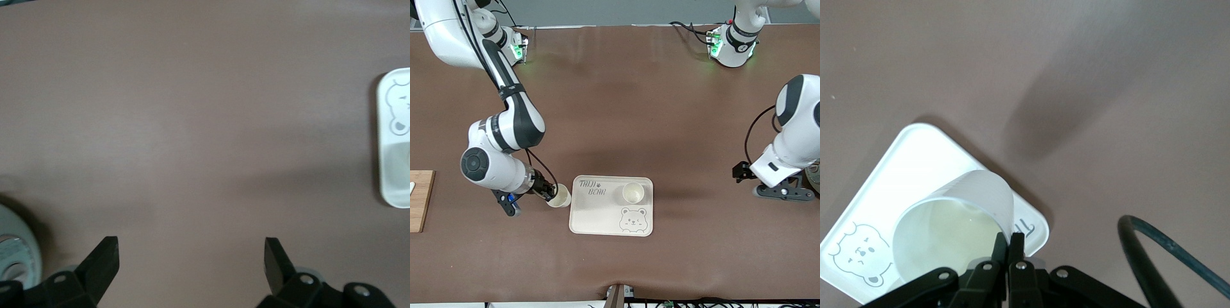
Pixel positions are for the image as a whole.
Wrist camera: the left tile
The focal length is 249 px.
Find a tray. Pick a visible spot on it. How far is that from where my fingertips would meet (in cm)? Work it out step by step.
Where the fingertips would meet: at (191, 250), depth ≈ 16.4 cm
Tray: at (396, 138), depth ≈ 39.8 cm
Ahead = object depth - fingertip depth = 39.8 - 16.4 = 23.4 cm
Right of the fingertips ≈ 31.7 cm
Down from the fingertips ≈ -9.2 cm
Distance = √(ahead² + right² + down²) = √(23.4² + 31.7² + (-9.2)²) = 40.5 cm
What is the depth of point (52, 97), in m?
0.43
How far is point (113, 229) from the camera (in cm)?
44.5
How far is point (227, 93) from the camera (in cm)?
41.4
